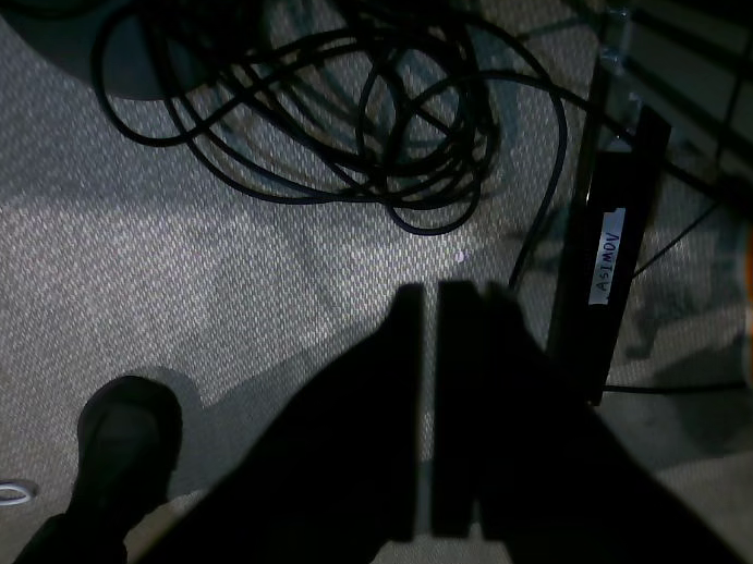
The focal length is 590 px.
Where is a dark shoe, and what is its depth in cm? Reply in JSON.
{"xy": [136, 399], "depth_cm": 77.5}
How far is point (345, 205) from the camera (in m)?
0.658
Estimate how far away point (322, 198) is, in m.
0.648
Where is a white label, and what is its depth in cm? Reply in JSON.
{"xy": [611, 230], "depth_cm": 60.8}
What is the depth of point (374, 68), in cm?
57.4
